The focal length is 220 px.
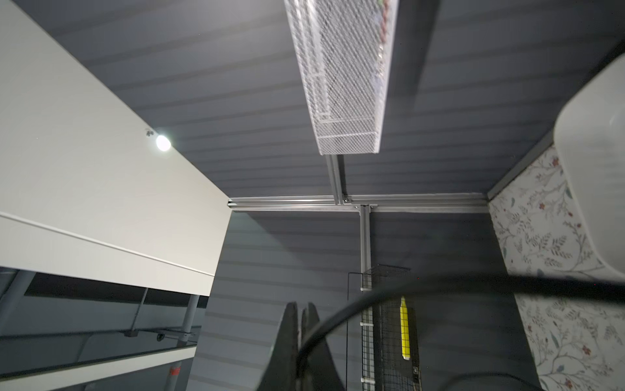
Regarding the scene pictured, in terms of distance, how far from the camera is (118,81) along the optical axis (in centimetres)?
47.5

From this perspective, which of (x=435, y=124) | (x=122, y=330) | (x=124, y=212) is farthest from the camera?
(x=122, y=330)

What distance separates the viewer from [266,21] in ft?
1.14

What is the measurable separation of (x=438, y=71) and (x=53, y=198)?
1853mm

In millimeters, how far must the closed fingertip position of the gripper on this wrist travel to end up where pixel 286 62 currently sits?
413

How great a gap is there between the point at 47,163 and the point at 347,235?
1646 mm

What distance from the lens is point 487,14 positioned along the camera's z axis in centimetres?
31.5

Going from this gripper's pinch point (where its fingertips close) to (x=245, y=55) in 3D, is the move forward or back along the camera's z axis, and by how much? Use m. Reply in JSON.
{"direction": "forward", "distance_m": 0.304}

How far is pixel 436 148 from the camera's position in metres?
0.56

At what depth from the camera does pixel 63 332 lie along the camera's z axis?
5.423 ft

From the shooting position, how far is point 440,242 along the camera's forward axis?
0.71 metres

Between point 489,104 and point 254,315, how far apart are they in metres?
0.83

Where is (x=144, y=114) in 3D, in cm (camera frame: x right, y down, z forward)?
(-39.7, -18.1, 55.5)

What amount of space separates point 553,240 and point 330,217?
56.4cm

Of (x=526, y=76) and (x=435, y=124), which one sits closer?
(x=526, y=76)

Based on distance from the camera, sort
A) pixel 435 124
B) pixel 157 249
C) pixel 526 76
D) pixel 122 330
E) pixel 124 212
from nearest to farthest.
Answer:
pixel 526 76, pixel 435 124, pixel 124 212, pixel 157 249, pixel 122 330

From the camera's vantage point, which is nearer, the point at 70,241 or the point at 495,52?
the point at 495,52

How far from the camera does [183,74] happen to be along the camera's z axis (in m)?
0.44

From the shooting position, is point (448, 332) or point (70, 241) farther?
point (70, 241)

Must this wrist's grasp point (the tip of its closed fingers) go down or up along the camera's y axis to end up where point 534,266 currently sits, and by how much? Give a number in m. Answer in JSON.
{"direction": "down", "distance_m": 0.111}

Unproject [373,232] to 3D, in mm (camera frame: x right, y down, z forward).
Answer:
(254, 138, 773)

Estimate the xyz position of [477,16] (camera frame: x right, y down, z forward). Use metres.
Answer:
(0.256, -0.237, 0.317)

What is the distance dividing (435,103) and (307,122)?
27.2 cm

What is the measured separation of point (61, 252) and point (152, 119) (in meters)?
1.33

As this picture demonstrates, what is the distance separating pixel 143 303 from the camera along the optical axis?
2.16m

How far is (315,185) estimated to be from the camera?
0.78 m

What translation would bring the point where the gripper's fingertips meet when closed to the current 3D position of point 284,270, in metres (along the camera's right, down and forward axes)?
(-0.060, 0.218, 0.695)
